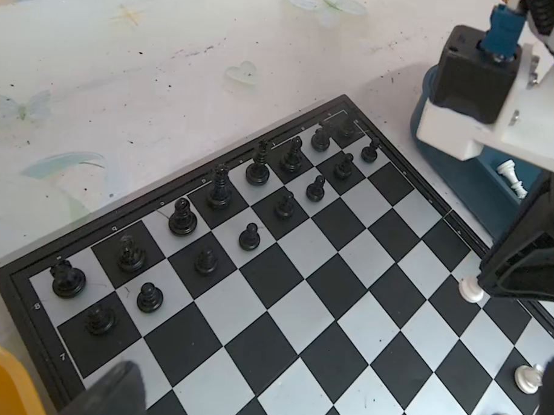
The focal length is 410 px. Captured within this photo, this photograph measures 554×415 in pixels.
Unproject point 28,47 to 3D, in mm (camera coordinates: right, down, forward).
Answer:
(-230, -145, 416)

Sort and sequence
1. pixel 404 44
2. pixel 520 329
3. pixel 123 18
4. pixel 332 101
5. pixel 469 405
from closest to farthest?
pixel 469 405, pixel 520 329, pixel 332 101, pixel 123 18, pixel 404 44

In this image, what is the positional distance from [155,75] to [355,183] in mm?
225

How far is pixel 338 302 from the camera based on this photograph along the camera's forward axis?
0.318m

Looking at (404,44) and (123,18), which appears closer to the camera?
(123,18)

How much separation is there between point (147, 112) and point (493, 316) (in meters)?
0.354

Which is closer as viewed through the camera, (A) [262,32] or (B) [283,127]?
(B) [283,127]

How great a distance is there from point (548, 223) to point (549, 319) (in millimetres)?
224

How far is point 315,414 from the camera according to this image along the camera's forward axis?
11.13 inches

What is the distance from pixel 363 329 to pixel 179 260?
0.470ft

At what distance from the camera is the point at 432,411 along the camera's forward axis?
0.292 meters

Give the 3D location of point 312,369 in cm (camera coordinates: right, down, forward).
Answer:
(2.8, 10.3, 29.5)

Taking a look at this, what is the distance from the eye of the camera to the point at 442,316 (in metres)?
0.325

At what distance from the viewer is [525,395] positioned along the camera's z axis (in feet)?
1.002

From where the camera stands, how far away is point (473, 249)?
0.359 m

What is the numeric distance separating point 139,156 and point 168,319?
0.145 meters

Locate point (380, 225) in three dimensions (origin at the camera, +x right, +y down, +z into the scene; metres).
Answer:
(0.094, 0.014, 0.356)

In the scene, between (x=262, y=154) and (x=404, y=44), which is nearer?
(x=262, y=154)

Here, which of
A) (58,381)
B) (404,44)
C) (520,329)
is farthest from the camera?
(404,44)

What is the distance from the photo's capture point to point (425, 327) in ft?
1.046

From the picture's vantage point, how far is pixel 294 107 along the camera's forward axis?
1.425 ft

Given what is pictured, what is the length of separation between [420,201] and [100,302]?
268 mm

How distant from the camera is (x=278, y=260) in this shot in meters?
0.327
